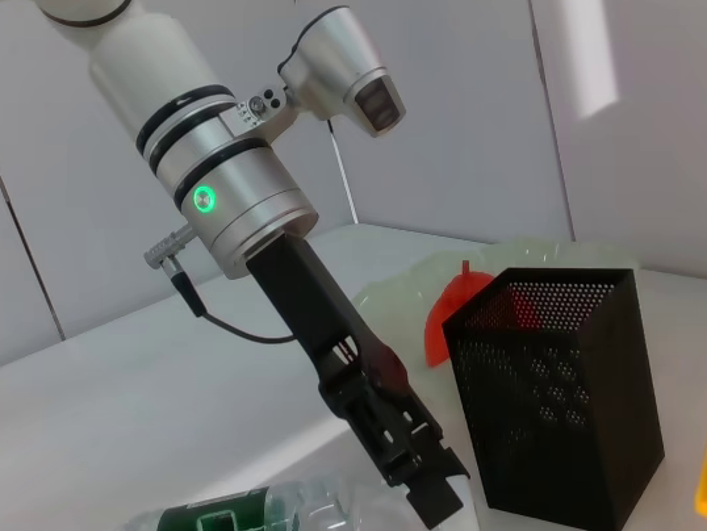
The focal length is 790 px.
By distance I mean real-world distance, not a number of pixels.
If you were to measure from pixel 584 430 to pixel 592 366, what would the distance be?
3.3 cm

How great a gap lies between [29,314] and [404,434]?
2.249 ft

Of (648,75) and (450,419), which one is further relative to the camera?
(648,75)

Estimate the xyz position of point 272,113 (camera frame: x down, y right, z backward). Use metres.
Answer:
(-0.076, -0.041, -0.398)

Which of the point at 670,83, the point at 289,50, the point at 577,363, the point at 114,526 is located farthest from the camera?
the point at 289,50

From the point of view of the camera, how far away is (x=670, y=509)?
0.398 metres

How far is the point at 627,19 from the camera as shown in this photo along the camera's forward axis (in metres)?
0.609

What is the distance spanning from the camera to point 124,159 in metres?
0.943

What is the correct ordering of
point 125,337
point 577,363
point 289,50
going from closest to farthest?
1. point 577,363
2. point 125,337
3. point 289,50

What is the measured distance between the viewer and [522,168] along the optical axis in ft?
2.542

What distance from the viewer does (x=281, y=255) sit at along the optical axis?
1.242 feet

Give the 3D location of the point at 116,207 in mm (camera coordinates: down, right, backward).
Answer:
(-70, -283, -949)

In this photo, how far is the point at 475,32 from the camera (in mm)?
756

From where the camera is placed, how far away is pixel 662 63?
1.962 ft

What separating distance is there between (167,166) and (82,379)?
464mm

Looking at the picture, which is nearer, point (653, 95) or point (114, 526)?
point (114, 526)

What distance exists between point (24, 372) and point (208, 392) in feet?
0.925

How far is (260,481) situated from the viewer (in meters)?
0.520

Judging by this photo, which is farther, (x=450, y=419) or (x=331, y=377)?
(x=450, y=419)

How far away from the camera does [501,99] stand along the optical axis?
76.0cm

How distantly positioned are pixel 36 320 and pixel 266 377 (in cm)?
38.9

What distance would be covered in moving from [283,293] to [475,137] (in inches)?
19.18

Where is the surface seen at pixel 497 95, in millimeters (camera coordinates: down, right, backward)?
(-163, 138, -764)
